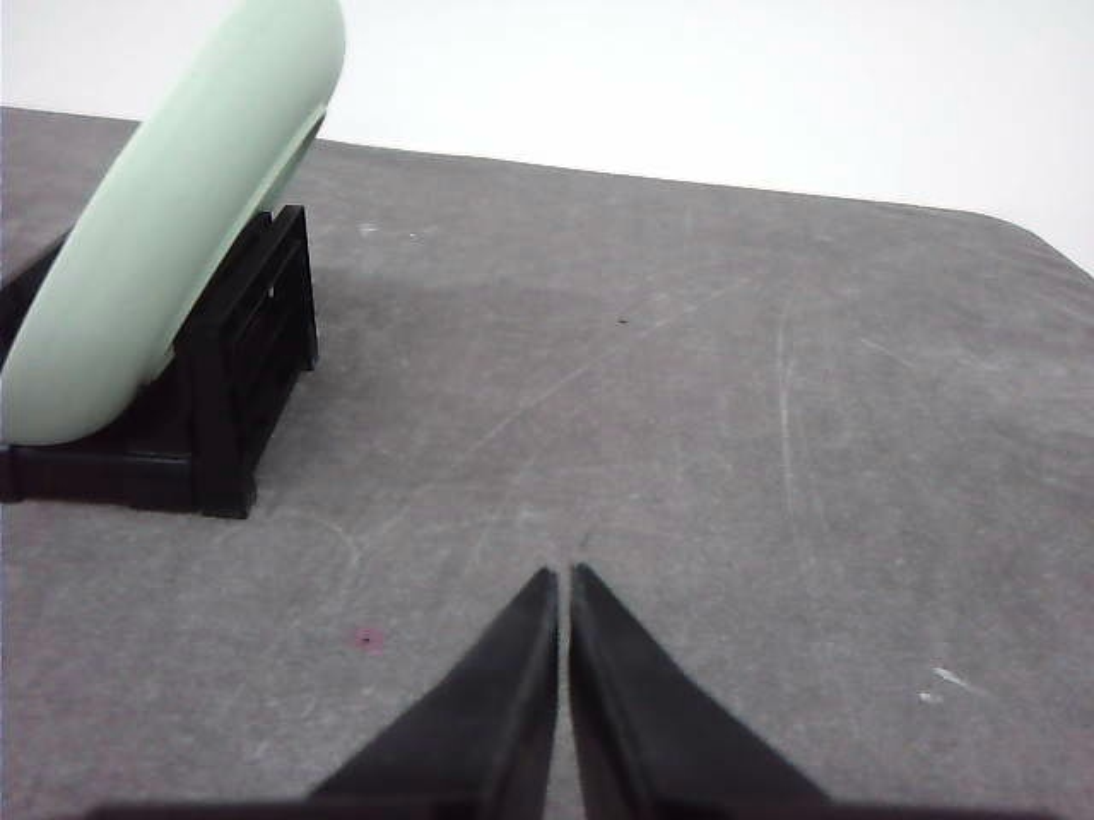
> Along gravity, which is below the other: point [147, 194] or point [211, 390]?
Point [211, 390]
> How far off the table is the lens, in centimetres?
Approximately 20.6 cm
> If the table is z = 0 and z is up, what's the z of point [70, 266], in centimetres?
Approximately 11.3 cm
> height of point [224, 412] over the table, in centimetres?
Approximately 4.5 cm
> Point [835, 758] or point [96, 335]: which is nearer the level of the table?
Point [835, 758]
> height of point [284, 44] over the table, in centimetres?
Approximately 16.1 cm
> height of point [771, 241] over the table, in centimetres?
Approximately 0.0 cm
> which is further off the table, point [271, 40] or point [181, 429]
Point [271, 40]
